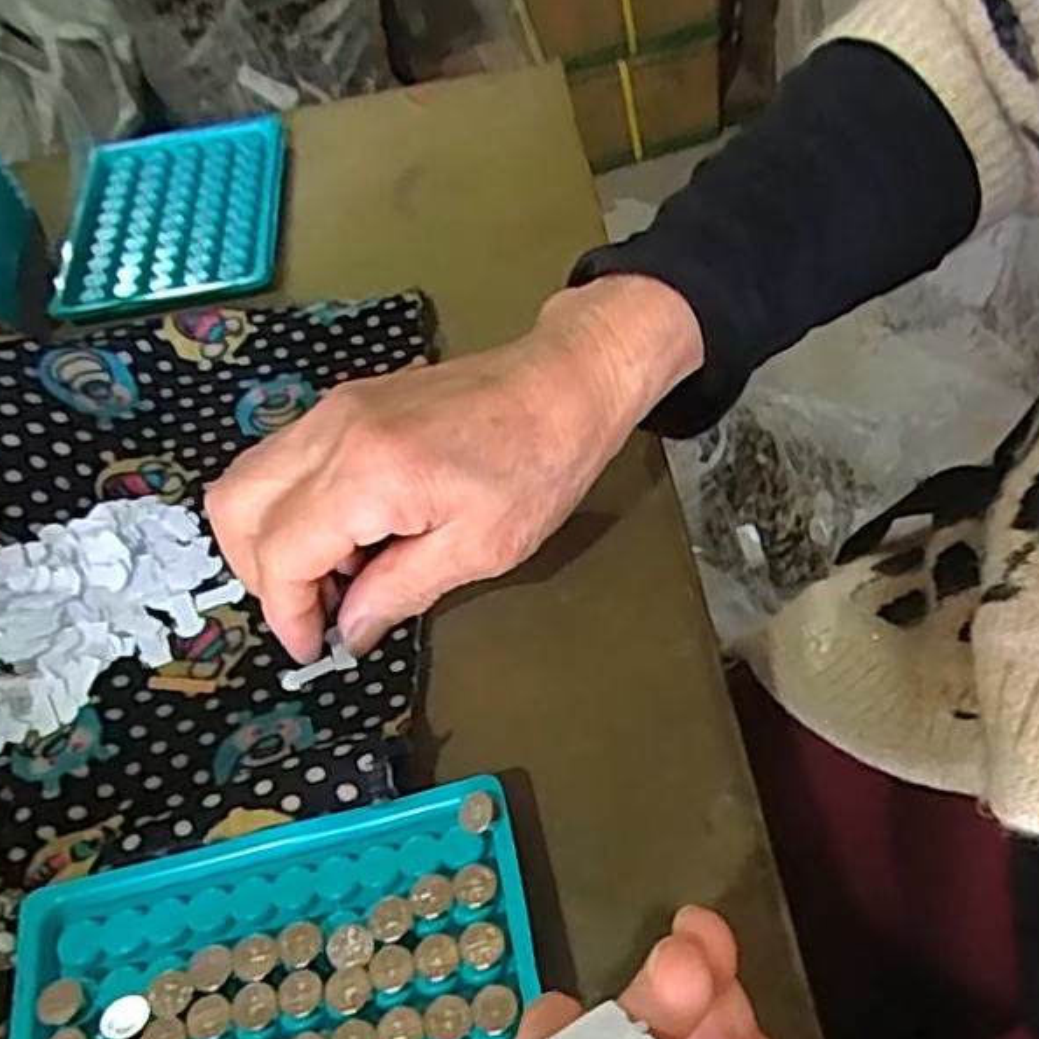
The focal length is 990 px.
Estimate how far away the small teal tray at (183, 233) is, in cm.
46.3
